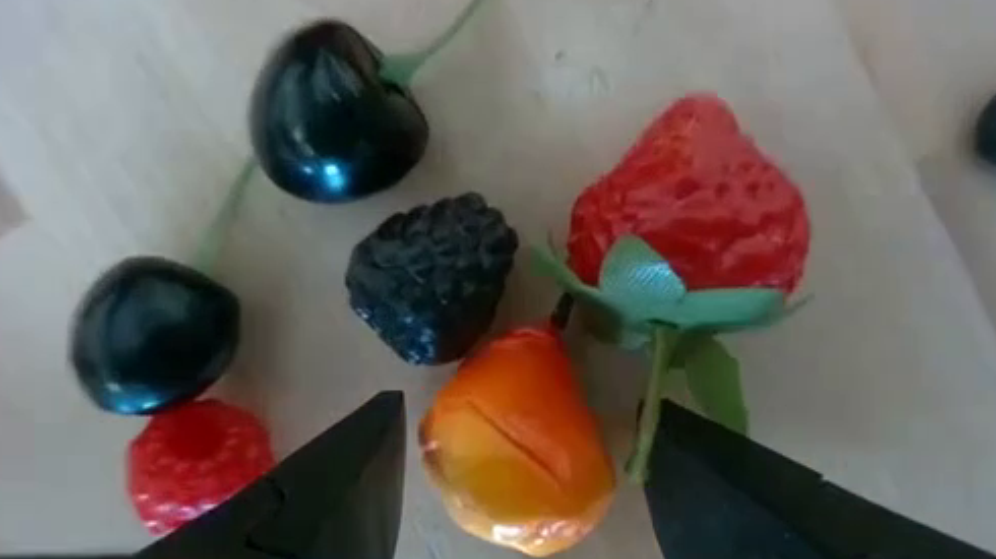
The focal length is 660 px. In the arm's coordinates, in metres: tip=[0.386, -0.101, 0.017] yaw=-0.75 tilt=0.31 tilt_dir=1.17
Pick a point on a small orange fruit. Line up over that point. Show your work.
Small orange fruit: at (513, 462)
Spot straight below the gripper: (523, 421)
Error right in the picture ~ -0.001 m
Error up in the picture ~ -0.001 m
Picture right, in the arm's axes = (cos(yaw), sin(yaw)) = (cos(-0.75), sin(-0.75)) = (0.732, -0.682)
Picture up, in the arm's axes = (-sin(yaw), cos(yaw)) = (0.682, 0.732)
Move = error right * picture right + error up * picture up = -0.001 * (0.732, -0.682) + (-0.001) * (0.682, 0.732) = (-0.001, 0.000) m
New position = tip + move = (0.386, -0.101) + (-0.001, 0.000) = (0.385, -0.101) m
Length of the move = sqrt((-0.001)**2 + 0.000**2) = 0.001 m
Lined up before the move (within 0.02 m)? 0.001 < 0.02, so yes
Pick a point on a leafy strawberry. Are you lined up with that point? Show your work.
Leafy strawberry: at (694, 204)
Spot straight below the gripper: (523, 421)
Error right in the picture ~ 0.021 m
Error up in the picture ~ 0.033 m
Picture right, in the arm's axes = (cos(yaw), sin(yaw)) = (cos(-0.75), sin(-0.75)) = (0.732, -0.682)
Picture up, in the arm's axes = (-sin(yaw), cos(yaw)) = (0.682, 0.732)
Move = error right * picture right + error up * picture up = 0.021 * (0.732, -0.682) + 0.033 * (0.682, 0.732) = (0.038, 0.010) m
New position = tip + move = (0.386, -0.101) + (0.038, 0.010) = (0.424, -0.091) m
Length of the move = sqrt(0.038**2 + 0.010**2) = 0.039 m
Lined up (within 0.02 m)? 0.039 >= 0.02, so no
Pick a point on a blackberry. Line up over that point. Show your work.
Blackberry: at (431, 275)
Spot straight below the gripper: (523, 421)
Error right in the picture ~ -0.013 m
Error up in the picture ~ 0.025 m
Picture right, in the arm's axes = (cos(yaw), sin(yaw)) = (cos(-0.75), sin(-0.75)) = (0.732, -0.682)
Picture up, in the arm's axes = (-sin(yaw), cos(yaw)) = (0.682, 0.732)
Move = error right * picture right + error up * picture up = -0.013 * (0.732, -0.682) + 0.025 * (0.682, 0.732) = (0.008, 0.027) m
New position = tip + move = (0.386, -0.101) + (0.008, 0.027) = (0.394, -0.074) m
Length of the move = sqrt(0.008**2 + 0.027**2) = 0.028 m
Lined up before the move (within 0.02 m)? 0.028 >= 0.02, so no
